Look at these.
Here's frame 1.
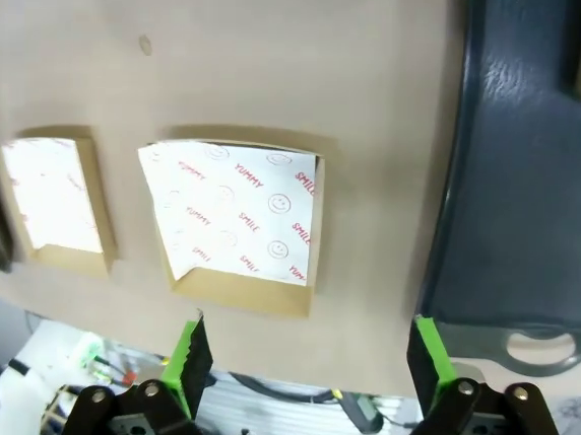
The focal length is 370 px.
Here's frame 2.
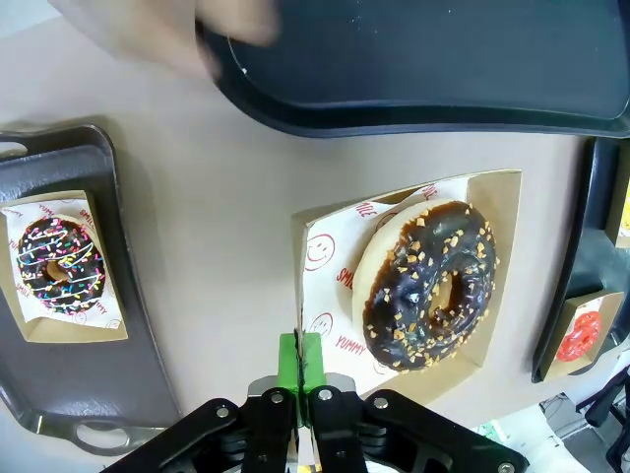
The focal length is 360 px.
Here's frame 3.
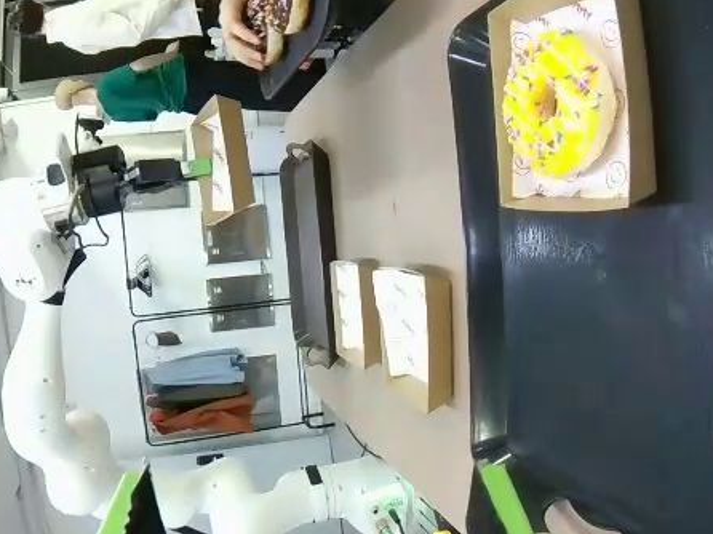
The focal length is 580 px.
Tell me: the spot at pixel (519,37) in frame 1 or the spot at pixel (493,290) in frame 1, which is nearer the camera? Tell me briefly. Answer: the spot at pixel (519,37) in frame 1
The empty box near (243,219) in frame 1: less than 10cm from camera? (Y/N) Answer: N
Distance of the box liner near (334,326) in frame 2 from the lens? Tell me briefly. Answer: Around 16.9cm.
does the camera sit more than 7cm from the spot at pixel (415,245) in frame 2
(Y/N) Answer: Y
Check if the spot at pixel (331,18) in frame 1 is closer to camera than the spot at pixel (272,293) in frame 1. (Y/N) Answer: Y
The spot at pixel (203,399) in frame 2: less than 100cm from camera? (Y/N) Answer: Y
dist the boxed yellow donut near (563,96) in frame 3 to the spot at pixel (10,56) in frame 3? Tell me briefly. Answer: About 489.1cm, straight-line.
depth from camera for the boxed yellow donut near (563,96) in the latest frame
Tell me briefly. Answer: Its depth is about 31.9cm.
